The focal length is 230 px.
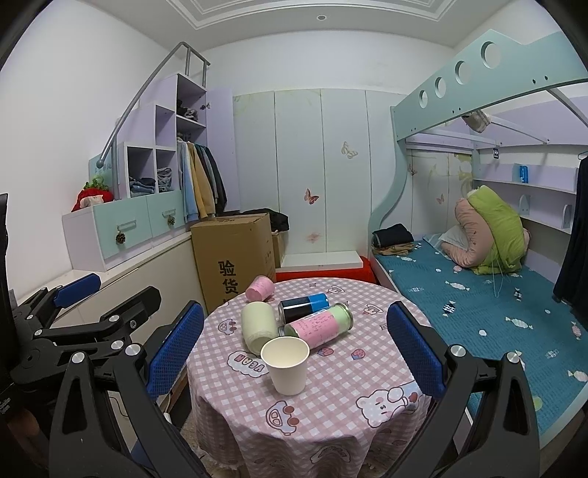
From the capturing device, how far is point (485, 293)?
90.5cm

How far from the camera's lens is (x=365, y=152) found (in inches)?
68.95

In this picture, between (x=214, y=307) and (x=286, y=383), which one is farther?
(x=214, y=307)

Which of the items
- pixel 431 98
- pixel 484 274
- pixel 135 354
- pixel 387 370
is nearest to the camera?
pixel 135 354

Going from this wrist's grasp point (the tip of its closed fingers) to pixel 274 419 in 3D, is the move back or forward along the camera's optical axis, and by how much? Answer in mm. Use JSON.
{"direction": "forward", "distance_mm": 134}

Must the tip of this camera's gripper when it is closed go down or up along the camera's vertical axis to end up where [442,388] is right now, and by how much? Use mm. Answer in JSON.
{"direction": "down", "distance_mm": 17}

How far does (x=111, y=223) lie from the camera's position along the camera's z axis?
2.546ft

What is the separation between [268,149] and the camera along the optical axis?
1.81m

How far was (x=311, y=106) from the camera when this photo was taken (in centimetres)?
168.8

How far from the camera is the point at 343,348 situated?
1.378 feet

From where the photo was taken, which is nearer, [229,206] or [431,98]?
[431,98]

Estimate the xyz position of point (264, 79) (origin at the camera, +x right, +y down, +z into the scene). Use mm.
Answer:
(-256, -1424, 1652)

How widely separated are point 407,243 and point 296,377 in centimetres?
162.5

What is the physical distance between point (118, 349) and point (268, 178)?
74.61 inches

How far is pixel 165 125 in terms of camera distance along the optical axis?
4.099 feet

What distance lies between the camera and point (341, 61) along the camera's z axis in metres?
1.56

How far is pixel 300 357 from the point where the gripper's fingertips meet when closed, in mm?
246

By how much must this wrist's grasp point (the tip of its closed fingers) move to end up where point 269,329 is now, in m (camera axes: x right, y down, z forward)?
(-0.048, 0.137, 0.283)

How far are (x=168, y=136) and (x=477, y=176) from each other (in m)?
2.64

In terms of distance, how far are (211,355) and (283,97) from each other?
6.363ft

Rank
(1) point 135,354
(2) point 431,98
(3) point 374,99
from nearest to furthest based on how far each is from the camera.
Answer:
(1) point 135,354, (2) point 431,98, (3) point 374,99

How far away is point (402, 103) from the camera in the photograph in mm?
1357

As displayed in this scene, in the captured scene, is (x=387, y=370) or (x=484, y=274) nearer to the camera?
(x=387, y=370)

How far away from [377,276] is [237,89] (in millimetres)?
1993

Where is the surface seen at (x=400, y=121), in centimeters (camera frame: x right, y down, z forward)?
(85.7, -94.6, 150.3)

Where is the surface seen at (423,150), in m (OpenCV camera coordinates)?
(1.158, -0.788, 1.665)

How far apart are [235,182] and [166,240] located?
836mm
